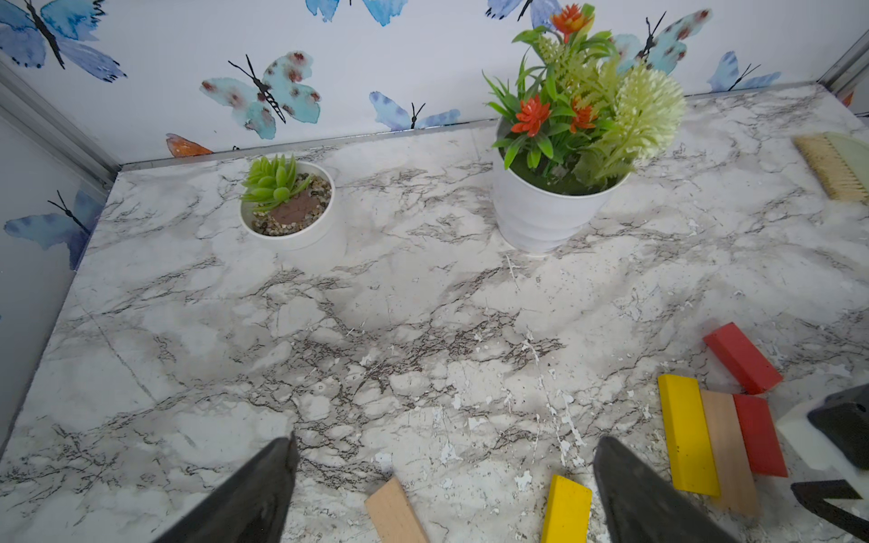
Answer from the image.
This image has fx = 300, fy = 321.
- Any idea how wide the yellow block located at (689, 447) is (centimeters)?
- I'd estimate 3.8 cm.
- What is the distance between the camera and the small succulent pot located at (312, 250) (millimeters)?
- The depth is 309 mm.
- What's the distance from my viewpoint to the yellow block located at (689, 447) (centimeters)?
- Depth: 27.1 cm.
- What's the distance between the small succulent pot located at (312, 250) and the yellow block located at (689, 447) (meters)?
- About 0.392 m.
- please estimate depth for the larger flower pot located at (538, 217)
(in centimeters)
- Somewhere near 29.3 cm.
